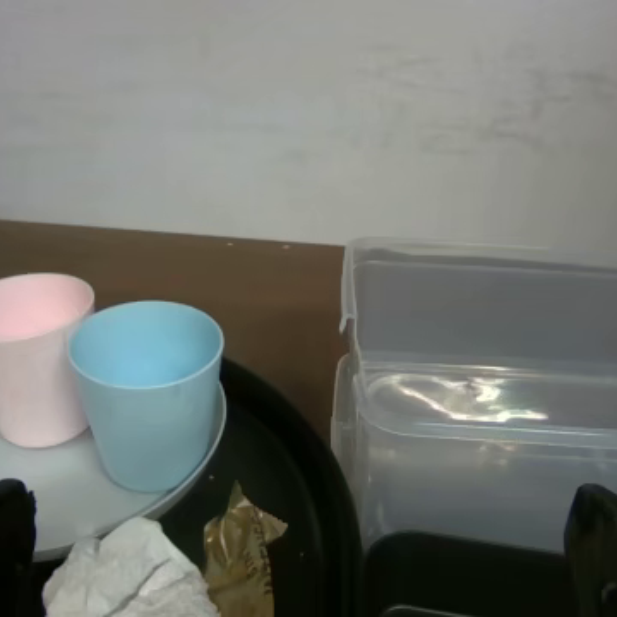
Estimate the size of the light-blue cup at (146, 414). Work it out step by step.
Real span ≈ 10.5 cm
Opposite edges: (146, 302), (146, 491)
Span in pixels = 491 - 302 = 189 px
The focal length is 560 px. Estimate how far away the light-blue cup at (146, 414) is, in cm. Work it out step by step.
Distance = focal length · real span / span in pixels = 560 · 10.5 / 189 = 31.1 cm
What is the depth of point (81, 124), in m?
0.600
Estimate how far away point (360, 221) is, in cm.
61.9
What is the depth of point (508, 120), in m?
0.547
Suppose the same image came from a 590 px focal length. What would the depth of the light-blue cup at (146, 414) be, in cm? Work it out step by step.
Distance = focal length · real span / span in pixels = 590 · 10.5 / 189 = 32.8 cm
